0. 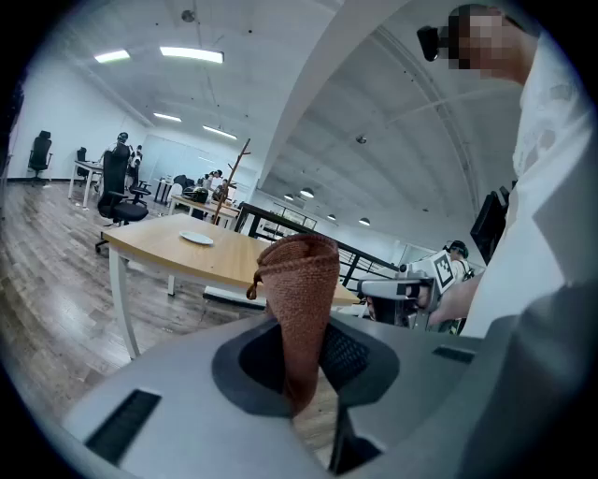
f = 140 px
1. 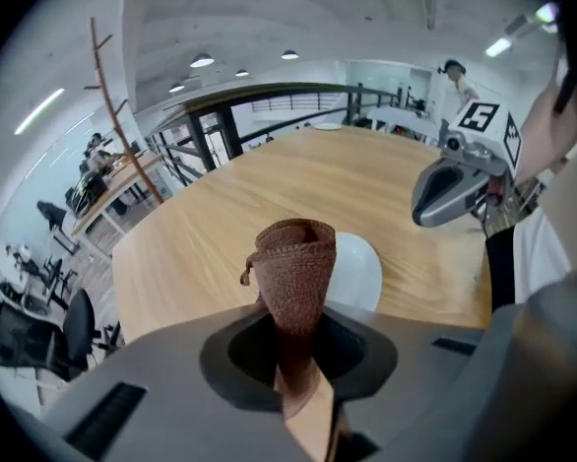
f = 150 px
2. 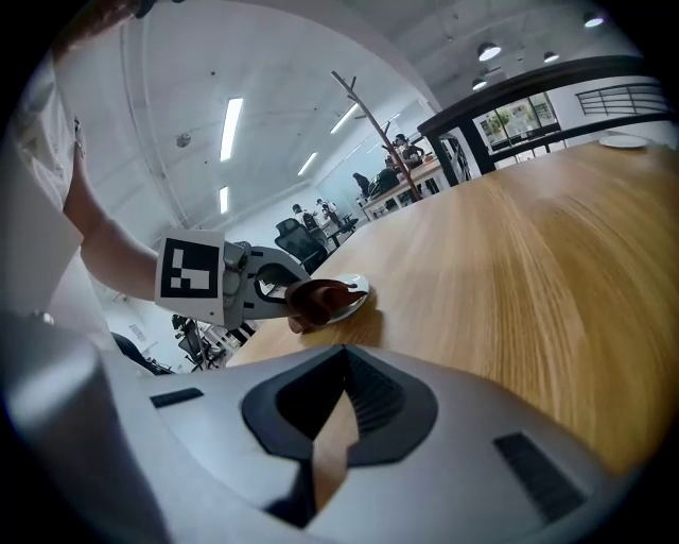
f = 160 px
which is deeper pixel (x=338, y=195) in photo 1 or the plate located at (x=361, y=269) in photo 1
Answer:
pixel (x=338, y=195) in photo 1
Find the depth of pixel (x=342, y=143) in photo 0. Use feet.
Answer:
10.7 feet
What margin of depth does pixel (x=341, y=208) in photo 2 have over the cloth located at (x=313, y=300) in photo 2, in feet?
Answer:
17.8 feet
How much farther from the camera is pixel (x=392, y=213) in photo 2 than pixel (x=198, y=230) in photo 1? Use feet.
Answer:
1.2 feet
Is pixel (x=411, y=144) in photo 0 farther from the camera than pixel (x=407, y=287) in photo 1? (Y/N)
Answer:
Y
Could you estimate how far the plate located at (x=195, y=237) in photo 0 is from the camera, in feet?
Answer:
2.0 feet
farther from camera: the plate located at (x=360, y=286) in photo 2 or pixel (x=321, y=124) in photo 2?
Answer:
pixel (x=321, y=124) in photo 2
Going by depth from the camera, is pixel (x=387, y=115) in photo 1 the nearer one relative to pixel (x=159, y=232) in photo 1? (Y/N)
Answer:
N
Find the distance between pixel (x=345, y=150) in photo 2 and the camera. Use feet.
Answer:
15.5 feet
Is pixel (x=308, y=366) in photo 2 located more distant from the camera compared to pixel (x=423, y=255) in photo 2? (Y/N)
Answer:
N
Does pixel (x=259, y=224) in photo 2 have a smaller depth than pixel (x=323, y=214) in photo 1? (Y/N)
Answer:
N
